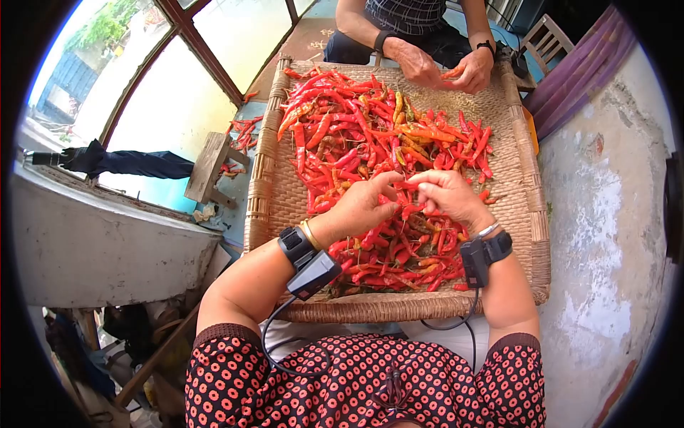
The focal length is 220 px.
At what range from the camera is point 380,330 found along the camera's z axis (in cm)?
69.0

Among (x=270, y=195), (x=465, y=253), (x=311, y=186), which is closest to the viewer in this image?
(x=465, y=253)

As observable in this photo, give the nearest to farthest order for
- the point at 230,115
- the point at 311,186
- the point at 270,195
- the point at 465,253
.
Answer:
the point at 465,253, the point at 270,195, the point at 311,186, the point at 230,115

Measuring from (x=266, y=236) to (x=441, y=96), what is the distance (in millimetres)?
521

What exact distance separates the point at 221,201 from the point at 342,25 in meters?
0.762

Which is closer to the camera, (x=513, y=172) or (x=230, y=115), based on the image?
(x=513, y=172)

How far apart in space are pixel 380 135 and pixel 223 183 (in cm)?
78.3

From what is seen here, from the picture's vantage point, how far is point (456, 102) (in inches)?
18.43

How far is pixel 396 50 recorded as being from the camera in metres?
0.391

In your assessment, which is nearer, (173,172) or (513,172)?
(513,172)

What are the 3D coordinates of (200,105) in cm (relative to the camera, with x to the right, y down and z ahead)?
(-61.0, -42.6, 68.9)

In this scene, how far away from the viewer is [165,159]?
57.1 centimetres

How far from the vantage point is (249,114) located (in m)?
0.937

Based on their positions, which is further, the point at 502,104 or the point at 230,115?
the point at 230,115

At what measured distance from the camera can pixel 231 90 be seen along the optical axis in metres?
0.840

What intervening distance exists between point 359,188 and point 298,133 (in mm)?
200

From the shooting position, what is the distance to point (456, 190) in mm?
279

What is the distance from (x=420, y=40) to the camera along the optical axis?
22.01 inches

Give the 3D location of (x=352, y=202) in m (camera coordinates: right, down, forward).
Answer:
(0.008, -0.007, 0.296)

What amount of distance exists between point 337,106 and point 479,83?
325mm

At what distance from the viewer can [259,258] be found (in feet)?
0.857

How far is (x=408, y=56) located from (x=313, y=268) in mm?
458

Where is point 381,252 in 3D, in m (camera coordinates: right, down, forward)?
(0.065, 0.085, 0.405)
